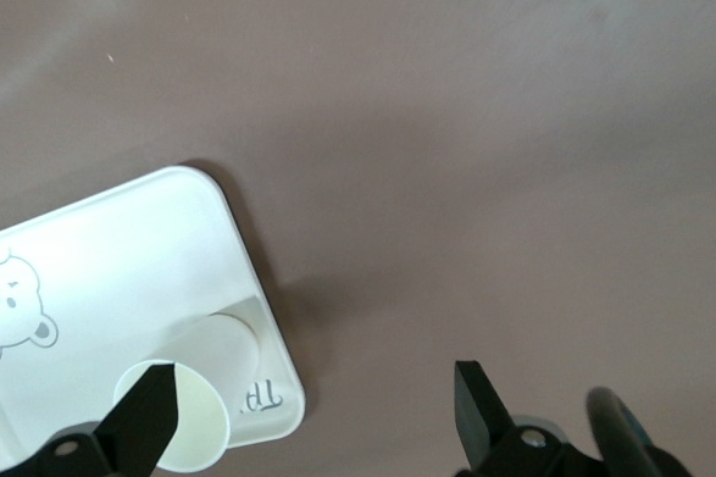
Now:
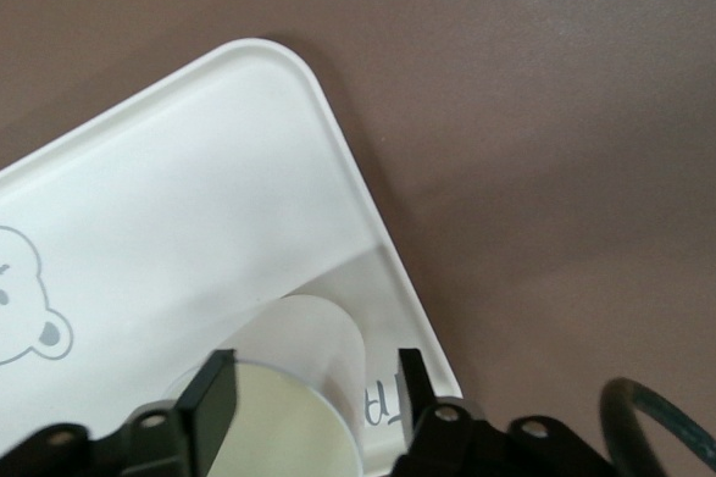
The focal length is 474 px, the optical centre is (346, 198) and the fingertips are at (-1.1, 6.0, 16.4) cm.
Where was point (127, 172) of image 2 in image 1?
[100, 233]
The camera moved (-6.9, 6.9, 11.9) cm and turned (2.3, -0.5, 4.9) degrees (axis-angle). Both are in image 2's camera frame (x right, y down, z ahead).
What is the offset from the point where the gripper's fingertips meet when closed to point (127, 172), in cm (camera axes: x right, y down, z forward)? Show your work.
Match in image 1: (100, 233)
Lens distortion: small
With the camera's turn undone = (100, 233) rotated by (-2.3, 0.5, -4.9) degrees = (109, 273)
Shift in y = 273 - 172 = 101 px
Pixels from centre = 273 - 198 = 75 px
Depth = (focal length * move down - pixels from centre * move ahead) / shift = (474 * 6.9 - 75 * 11.9) / 101 = (3270.6 - 892.5) / 101 = 2378.1 / 101 = 23.5 cm
Right of the camera = (x - centre x) * depth / focal length = (127 - 346) * 23.5 / 474 = -10.9 cm
Down from the camera = (y - centre y) * depth / focal length = (172 - 198) * 23.5 / 474 = -1.3 cm
From the fingertips = (right, down, depth) - fingertips = (-10.9, -1.3, 23.5) - (-1.1, 6.0, 16.4) = (-9.8, -7.3, 7.1) cm
Is that point where the fingertips would close? no
